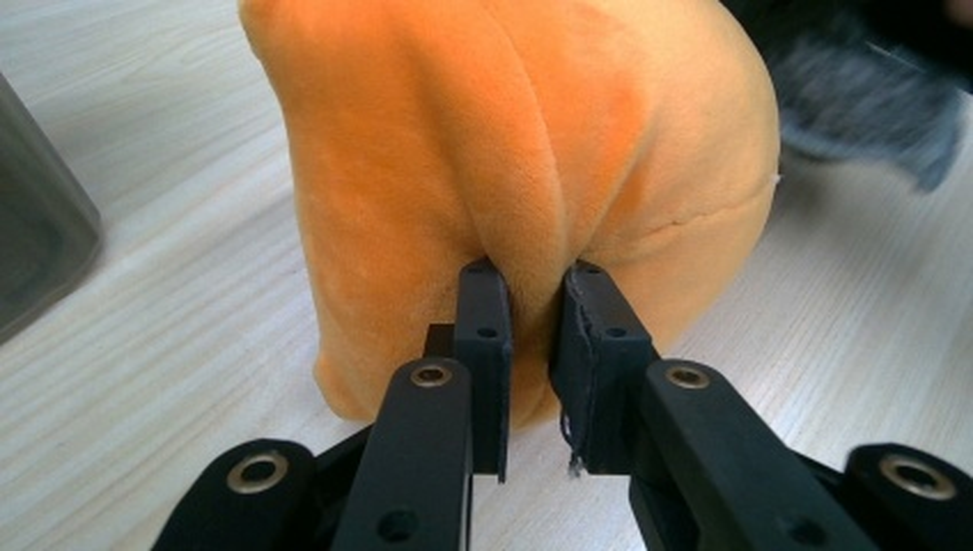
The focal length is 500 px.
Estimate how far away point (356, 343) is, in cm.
10.2
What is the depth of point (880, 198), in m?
0.23
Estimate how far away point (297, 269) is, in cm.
18.1
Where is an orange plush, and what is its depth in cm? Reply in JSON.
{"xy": [517, 173], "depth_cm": 7.9}
